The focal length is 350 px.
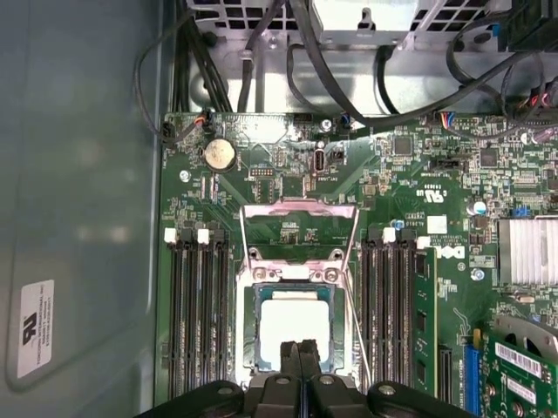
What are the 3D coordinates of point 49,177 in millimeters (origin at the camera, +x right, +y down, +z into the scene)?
(-83, -13, 124)

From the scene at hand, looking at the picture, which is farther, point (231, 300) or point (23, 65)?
point (231, 300)

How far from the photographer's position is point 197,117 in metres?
0.214

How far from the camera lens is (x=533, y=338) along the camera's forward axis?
0.173 m

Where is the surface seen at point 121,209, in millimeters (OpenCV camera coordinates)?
(-83, -2, 183)

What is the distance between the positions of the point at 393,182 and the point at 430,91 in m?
0.077

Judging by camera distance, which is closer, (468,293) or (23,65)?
(23,65)

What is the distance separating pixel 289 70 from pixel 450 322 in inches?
8.03

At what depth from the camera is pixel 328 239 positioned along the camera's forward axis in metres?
0.230

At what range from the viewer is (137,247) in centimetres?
20.4

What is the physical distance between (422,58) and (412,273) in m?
0.156

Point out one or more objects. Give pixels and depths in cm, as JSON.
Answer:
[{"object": "raised load plate", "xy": [298, 228], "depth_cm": 23.1}, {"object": "motherboard", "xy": [262, 140], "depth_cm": 23.5}, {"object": "cpu", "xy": [296, 325], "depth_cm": 21.9}, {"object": "socket", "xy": [250, 344], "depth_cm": 22.5}]

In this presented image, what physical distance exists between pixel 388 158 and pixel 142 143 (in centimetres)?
15.9

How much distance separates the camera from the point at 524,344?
0.179 metres

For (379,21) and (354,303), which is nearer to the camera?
(379,21)

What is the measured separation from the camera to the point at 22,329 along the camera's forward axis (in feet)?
0.367

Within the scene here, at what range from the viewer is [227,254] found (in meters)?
0.228

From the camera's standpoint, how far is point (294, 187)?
0.233 meters
